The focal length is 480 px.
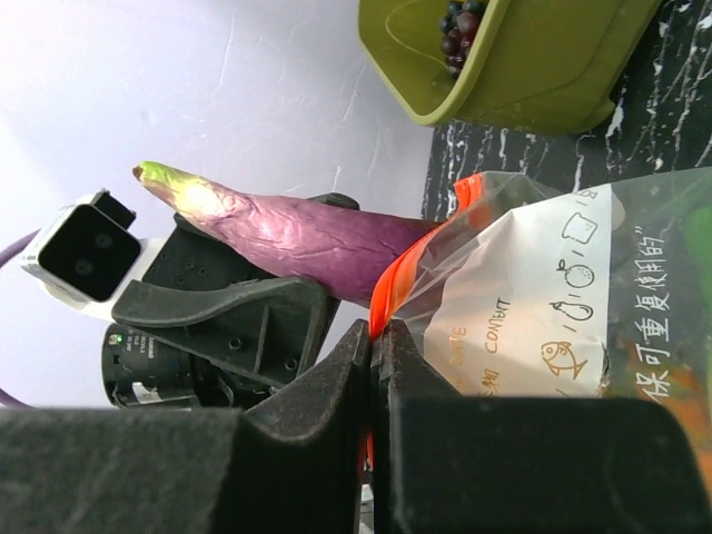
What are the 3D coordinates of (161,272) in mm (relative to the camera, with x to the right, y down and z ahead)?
(-100, 3, 261)

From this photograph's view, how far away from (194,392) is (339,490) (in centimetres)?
26.5

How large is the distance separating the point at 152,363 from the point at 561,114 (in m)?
0.378

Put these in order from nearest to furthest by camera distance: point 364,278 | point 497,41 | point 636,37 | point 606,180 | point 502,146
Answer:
point 364,278 < point 497,41 < point 636,37 < point 606,180 < point 502,146

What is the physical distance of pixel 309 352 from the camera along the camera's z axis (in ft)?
0.764

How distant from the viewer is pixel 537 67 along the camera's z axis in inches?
14.52

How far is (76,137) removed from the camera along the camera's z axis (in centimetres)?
67.2

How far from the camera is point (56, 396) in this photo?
0.729 meters

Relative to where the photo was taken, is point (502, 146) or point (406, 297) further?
point (502, 146)

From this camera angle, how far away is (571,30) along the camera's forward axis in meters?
0.356

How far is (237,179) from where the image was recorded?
73.9 centimetres

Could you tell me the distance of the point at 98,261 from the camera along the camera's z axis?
0.268 m

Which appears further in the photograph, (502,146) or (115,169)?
(115,169)

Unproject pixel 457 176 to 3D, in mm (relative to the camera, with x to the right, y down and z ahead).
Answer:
(148, -131, 689)

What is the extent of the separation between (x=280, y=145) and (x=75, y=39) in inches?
11.18

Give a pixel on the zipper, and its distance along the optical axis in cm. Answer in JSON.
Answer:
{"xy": [396, 284], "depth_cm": 15.1}

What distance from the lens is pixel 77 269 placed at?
0.259 metres

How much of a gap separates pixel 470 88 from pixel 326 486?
1.152 feet
